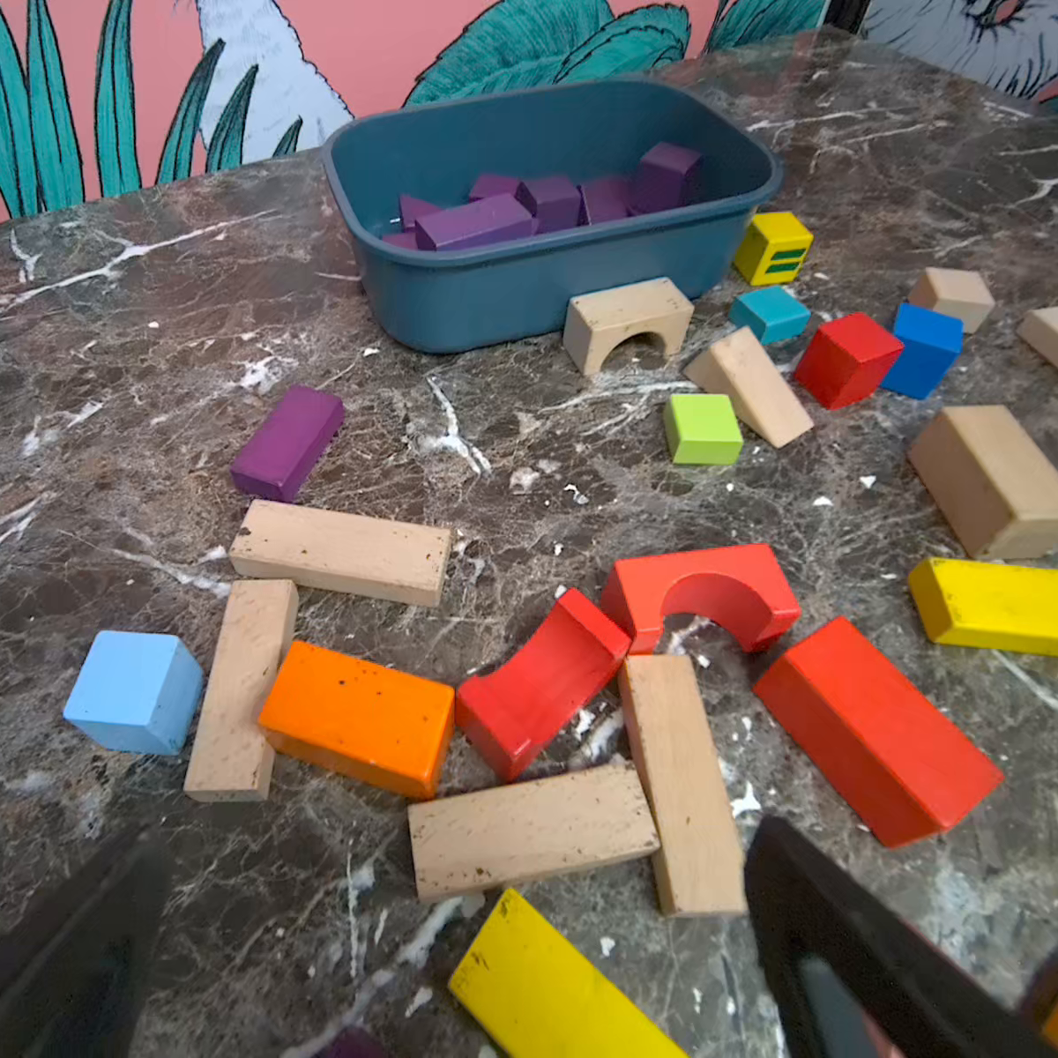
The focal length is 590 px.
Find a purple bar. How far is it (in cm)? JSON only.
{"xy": [488, 222], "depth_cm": 33.2}
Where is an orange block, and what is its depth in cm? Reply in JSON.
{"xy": [358, 718], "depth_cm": 19.0}
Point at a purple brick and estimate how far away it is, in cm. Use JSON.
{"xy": [276, 460], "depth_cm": 27.5}
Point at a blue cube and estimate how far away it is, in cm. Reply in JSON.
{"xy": [135, 696], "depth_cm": 19.4}
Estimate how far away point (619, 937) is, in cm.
18.0
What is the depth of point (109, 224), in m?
0.43
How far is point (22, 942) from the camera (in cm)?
6.8
